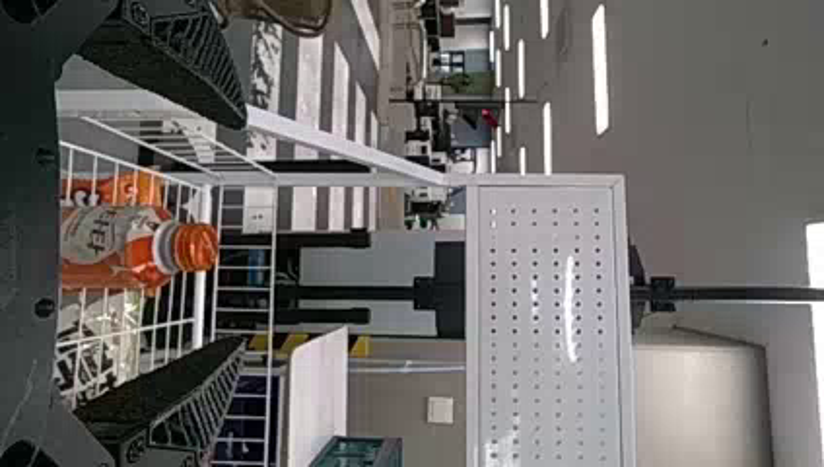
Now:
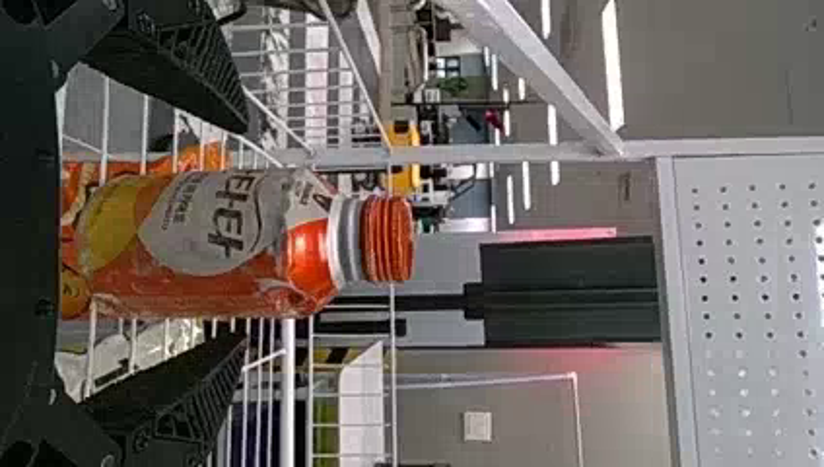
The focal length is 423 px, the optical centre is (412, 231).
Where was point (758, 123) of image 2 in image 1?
[722, 133]
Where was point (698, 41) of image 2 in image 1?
[675, 51]
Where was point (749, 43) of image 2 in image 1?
[717, 56]
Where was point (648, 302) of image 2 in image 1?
hidden
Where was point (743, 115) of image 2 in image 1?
[709, 125]
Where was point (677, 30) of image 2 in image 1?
[658, 38]
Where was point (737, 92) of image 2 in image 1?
[706, 102]
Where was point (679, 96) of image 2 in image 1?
[657, 103]
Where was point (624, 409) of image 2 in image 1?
hidden
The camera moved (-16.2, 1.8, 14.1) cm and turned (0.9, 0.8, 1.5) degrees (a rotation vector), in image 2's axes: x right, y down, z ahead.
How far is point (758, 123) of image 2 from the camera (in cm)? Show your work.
Match in image 1: (722, 133)
Lens distortion: small
Without the rotation = (722, 133) rotated by (-0.9, -0.8, -1.5) degrees = (709, 133)
Parallax in x = 709 − 758 = -49 px
Pixels from centre = 709 − 412 = 297 px
Depth = (focal length × move right − pixels from centre × move ahead) ÷ parallax = (423 × (-16.2) − 297 × 14.1) ÷ (-49) = (-6852.6 − 4187.7) ÷ (-49) = -11040.3 ÷ (-49) = 225.3 cm
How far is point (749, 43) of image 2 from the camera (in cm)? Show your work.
Match in image 1: (717, 56)
Lens distortion: small
Without the rotation = (717, 56) rotated by (-0.9, -0.8, -1.5) degrees = (702, 58)
Parallax in x = 702 − 749 = -47 px
Pixels from centre = 702 − 412 = 290 px
Depth = (focal length × move right − pixels from centre × move ahead) ÷ parallax = (423 × (-16.2) − 290 × 14.1) ÷ (-47) = (-6852.6 − 4089) ÷ (-47) = -10941.6 ÷ (-47) = 232.8 cm
